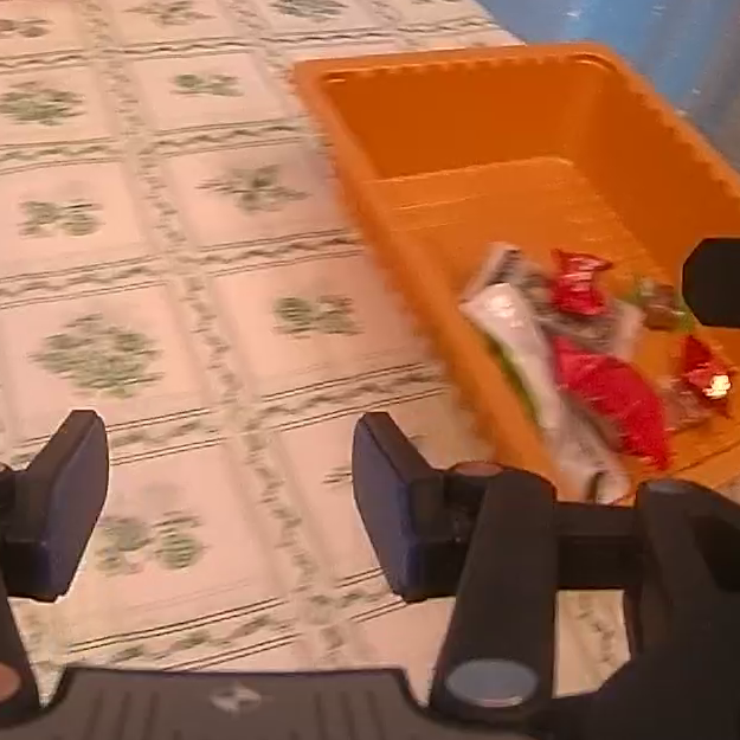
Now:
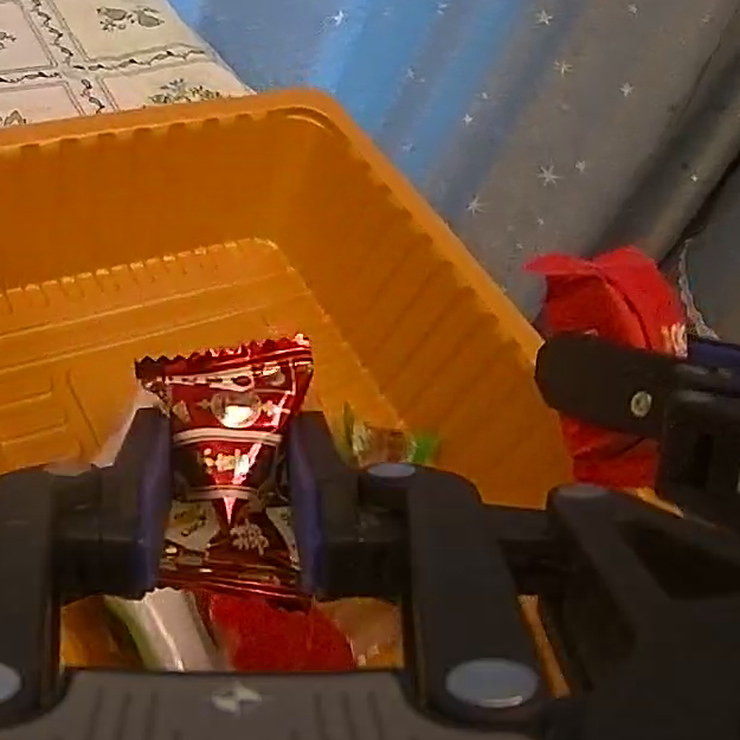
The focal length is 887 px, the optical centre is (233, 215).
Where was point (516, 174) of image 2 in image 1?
hidden
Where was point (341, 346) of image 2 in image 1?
[625, 233]
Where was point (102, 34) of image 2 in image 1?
[415, 7]
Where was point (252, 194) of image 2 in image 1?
[554, 121]
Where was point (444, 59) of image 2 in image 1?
[660, 57]
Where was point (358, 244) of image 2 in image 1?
[637, 155]
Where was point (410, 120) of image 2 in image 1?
hidden
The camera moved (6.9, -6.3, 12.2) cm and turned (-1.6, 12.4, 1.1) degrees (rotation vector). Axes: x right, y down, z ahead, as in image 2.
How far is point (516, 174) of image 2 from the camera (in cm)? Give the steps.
Same point in image 1: hidden, so can't triangulate
Depth by eye: about 117.7 cm
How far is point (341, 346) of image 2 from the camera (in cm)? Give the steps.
Same point in image 1: (625, 233)
Lens distortion: too large to triangulate
Depth by eye: about 38.3 cm
